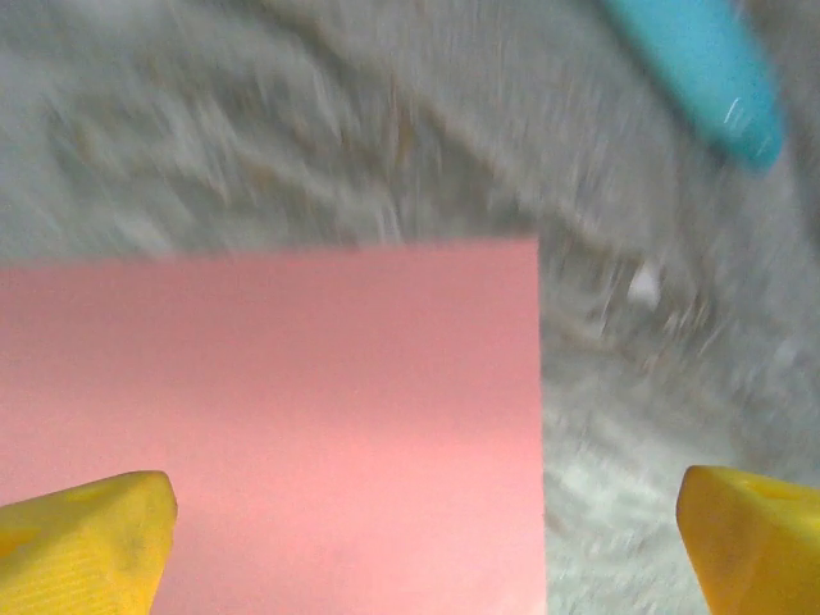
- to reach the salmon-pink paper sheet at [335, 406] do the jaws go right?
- no
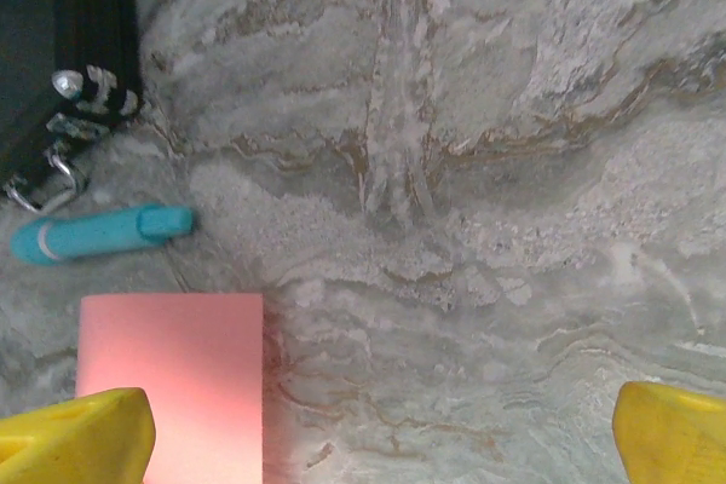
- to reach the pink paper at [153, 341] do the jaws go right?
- no
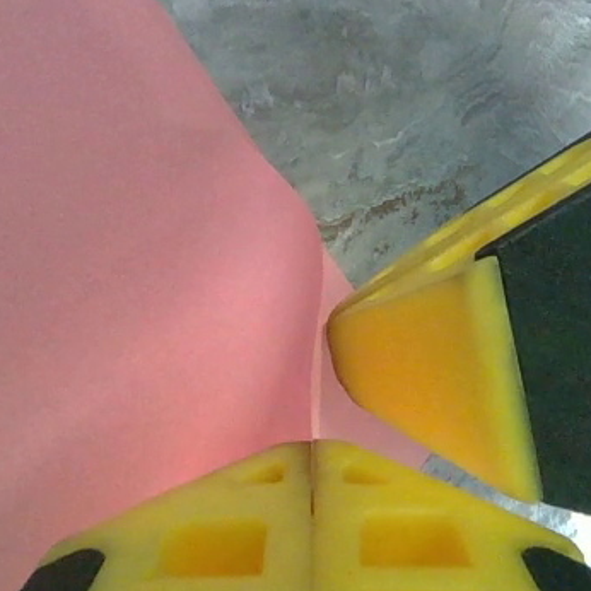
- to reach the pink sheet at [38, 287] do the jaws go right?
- no
